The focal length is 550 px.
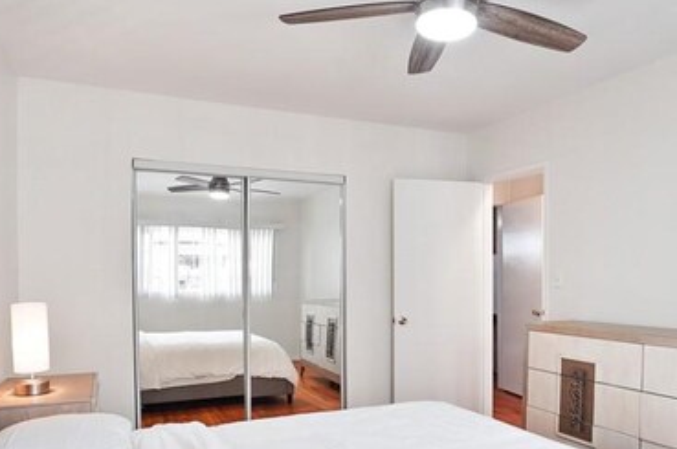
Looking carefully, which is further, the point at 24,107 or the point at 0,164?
the point at 24,107

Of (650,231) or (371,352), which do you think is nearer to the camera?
(650,231)

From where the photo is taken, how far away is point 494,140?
4508 mm

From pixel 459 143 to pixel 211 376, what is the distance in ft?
9.25

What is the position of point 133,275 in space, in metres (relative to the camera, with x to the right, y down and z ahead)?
(-1.36, 0.36, 3.81)

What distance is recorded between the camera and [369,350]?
4.33 m

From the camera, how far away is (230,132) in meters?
4.15

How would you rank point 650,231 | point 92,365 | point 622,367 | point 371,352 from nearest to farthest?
point 622,367
point 650,231
point 92,365
point 371,352

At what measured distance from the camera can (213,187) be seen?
13.4 feet

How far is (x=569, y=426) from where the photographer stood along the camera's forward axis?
2868mm

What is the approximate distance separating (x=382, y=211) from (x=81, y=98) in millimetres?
2234

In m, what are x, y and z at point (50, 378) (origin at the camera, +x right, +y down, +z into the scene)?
(-1.47, 0.80, 2.88)

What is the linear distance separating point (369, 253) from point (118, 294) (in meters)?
1.85

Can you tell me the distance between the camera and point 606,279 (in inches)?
131

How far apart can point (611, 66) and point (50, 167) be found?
3500 millimetres

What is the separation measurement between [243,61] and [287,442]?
2175mm

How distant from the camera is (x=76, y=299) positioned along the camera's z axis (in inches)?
144

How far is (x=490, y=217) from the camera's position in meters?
4.58

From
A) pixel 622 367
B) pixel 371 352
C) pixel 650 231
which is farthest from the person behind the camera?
pixel 371 352

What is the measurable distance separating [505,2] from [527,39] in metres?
0.28

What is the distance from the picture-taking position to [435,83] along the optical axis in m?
3.60

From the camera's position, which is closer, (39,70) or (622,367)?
(622,367)

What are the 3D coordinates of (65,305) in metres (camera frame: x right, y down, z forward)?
(-1.73, 0.53, 3.65)
